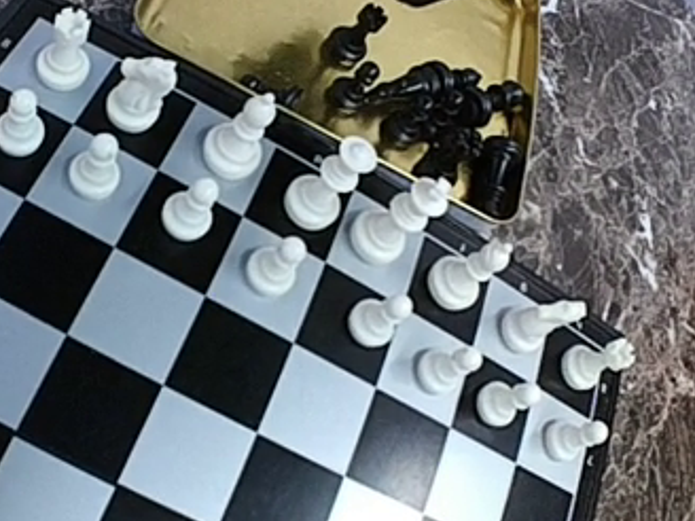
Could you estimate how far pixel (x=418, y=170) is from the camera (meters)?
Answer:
The depth is 0.296m.
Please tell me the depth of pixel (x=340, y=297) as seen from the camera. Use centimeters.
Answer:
It's about 24.1cm away.
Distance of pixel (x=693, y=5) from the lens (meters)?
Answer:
Around 0.577m.
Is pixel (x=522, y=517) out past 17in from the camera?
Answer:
No
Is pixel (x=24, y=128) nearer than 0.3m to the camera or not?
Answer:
Yes
